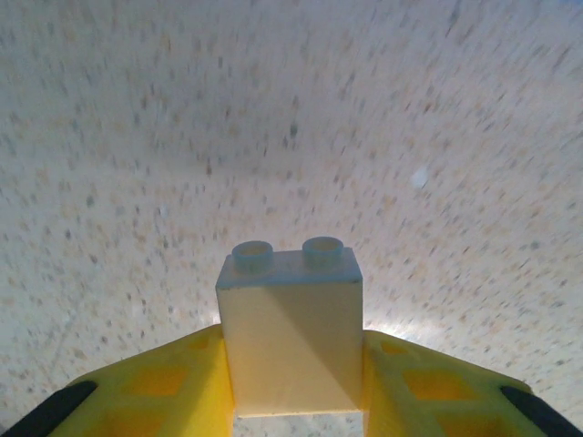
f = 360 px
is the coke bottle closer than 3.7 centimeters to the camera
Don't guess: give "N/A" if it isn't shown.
N/A
